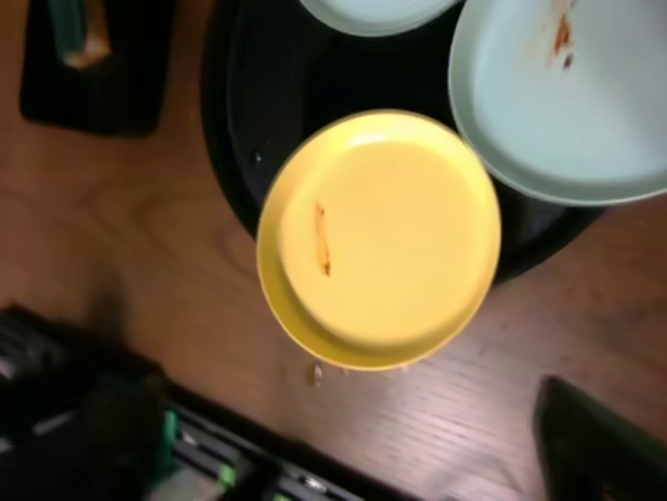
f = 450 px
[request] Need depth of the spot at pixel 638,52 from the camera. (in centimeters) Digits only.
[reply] 26.1
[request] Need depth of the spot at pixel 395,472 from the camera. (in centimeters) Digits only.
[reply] 35.8
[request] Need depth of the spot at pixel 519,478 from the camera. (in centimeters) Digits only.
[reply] 31.3
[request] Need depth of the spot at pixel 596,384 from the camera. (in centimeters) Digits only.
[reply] 28.7
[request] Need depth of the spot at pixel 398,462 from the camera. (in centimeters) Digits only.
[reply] 35.6
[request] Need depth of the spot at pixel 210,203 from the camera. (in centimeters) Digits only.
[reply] 43.8
